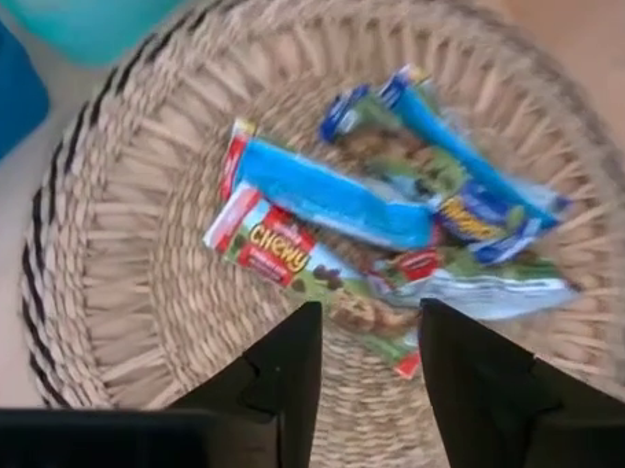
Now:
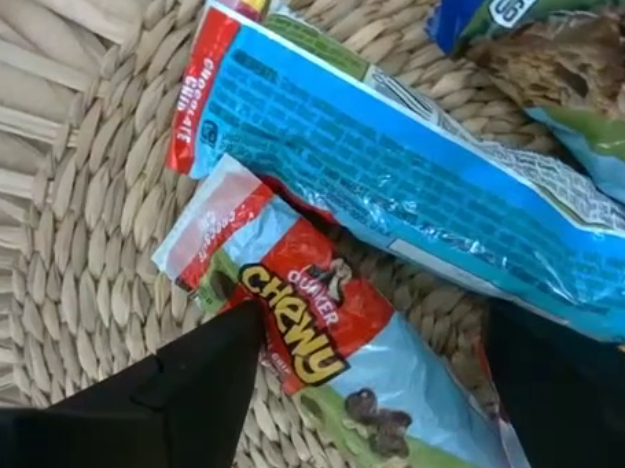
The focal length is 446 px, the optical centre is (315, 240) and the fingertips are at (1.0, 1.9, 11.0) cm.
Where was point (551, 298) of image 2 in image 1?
[381, 231]
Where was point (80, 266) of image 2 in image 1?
[179, 244]
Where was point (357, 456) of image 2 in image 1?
[324, 294]
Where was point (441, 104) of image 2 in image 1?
[330, 163]
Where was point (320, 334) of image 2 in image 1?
[296, 248]
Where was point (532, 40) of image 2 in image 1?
[356, 136]
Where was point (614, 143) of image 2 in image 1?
[395, 170]
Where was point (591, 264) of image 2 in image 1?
[395, 217]
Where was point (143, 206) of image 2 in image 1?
[206, 216]
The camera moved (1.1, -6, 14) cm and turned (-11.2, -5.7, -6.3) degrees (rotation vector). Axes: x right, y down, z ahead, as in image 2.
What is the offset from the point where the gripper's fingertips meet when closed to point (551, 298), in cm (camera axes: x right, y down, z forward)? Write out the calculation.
In image 1: (381, 231)
Lens distortion: small
Corrected for the turn = (381, 231) rotated by (11.2, 5.7, 6.3) degrees = (435, 152)
Disparity in y = 152 − 298 = -146 px
Pixels from centre = 152 − 240 = -88 px
Depth = (focal length × move down − pixels from centre × move ahead) / disparity = (446 × (-6) − (-88) × 14) / (-146) = (-2676 − (-1232)) / (-146) = -1444 / (-146) = 9.9 cm
Right of the camera = (x − centre x) × depth / focal length = (551 − 315) × 9.9 / 446 = 5.2 cm
Down from the camera = (y − centre y) × depth / focal length = (298 − 240) × 9.9 / 446 = 1.3 cm
Offset = (right, down, depth) − fingertips = (5.2, 1.3, 9.9) − (1.0, 1.9, 11.0) = (4.2, -0.6, -1.1) cm
Between the fingers? maybe
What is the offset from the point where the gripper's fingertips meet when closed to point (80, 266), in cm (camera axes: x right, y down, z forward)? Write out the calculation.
In image 1: (179, 244)
Lens distortion: small
Corrected for the turn = (179, 244) rotated by (11.2, 5.7, 6.3) degrees = (229, 144)
Disparity in x = 229 − 80 = 149 px
Pixels from centre = 229 − 315 = -86 px
Depth = (focal length × move right − pixels from centre × move ahead) / disparity = (446 × 1.1 − (-86) × 14) / 149 = (490.6 − (-1204)) / 149 = 1694.6 / 149 = 11.4 cm
Right of the camera = (x − centre x) × depth / focal length = (80 − 315) × 11.4 / 446 = -6.0 cm
Down from the camera = (y − centre y) × depth / focal length = (266 − 240) × 11.4 / 446 = 0.7 cm
Offset = (right, down, depth) − fingertips = (-6.0, 0.7, 11.4) − (1.0, 1.9, 11.0) = (-7.0, -1.2, 0.4) cm
Between the fingers? no
